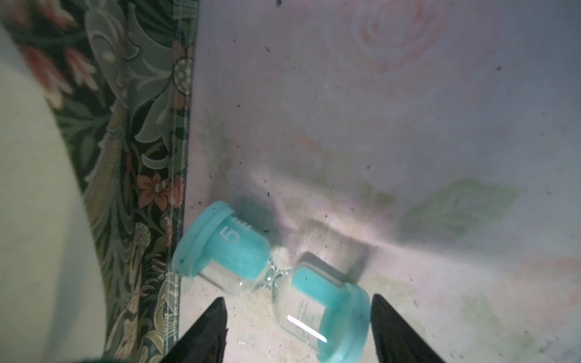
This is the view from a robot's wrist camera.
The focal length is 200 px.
What's the distance to the teal hourglass at (251, 260) from the camera position? Answer in a sentence.
The teal hourglass at (251, 260) sits 0.114m from the camera.
What's the distance to the surface at (450, 272) from the camera position? Answer in a sentence.
The surface at (450, 272) sits 0.117m from the camera.
What's the distance to the surface at (227, 176) from the camera position? Answer in a sentence.
The surface at (227, 176) sits 0.131m from the camera.
What's the distance to the surface at (450, 281) from the camera position? Answer in a sentence.
The surface at (450, 281) sits 0.118m from the camera.
What's the distance to the surface at (207, 54) from the camera position? Answer in a sentence.
The surface at (207, 54) sits 0.115m from the camera.
